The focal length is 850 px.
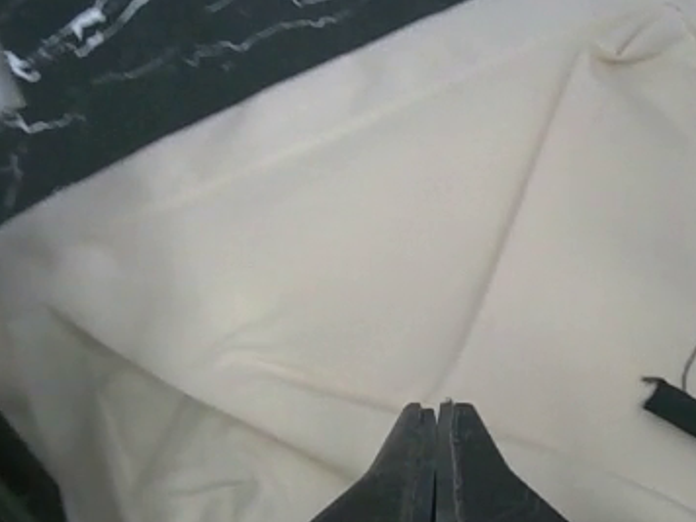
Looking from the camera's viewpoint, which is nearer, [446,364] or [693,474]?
[693,474]

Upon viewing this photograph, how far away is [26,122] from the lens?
15.39 inches

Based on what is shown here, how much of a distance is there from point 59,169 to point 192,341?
0.500ft

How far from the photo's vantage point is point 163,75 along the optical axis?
14.81 inches

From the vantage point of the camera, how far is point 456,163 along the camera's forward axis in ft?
0.86

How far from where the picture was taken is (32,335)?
0.977 feet

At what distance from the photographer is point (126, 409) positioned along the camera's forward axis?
272mm

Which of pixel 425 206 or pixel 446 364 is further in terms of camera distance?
pixel 425 206

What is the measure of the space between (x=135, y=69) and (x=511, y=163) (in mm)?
195

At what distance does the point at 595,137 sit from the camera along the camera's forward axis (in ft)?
0.82

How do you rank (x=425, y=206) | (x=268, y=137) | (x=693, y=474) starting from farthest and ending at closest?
(x=268, y=137)
(x=425, y=206)
(x=693, y=474)

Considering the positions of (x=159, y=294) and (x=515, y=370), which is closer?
(x=515, y=370)

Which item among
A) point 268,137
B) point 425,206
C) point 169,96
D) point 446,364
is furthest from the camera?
point 169,96

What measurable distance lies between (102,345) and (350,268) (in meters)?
0.09

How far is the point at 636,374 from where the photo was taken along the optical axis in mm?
223

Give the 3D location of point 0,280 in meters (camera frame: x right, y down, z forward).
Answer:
(-0.120, 0.007, 0.312)

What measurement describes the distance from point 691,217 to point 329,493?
5.09 inches

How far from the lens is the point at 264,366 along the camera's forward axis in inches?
9.78

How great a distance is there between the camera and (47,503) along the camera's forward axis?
11.20 inches

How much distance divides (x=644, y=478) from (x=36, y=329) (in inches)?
7.97

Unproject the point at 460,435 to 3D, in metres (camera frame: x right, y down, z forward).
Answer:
(0.017, 0.026, 0.122)

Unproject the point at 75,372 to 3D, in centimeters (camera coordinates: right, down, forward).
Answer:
(-8.8, 3.7, 28.7)

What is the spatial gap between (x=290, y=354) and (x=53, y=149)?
0.610 feet
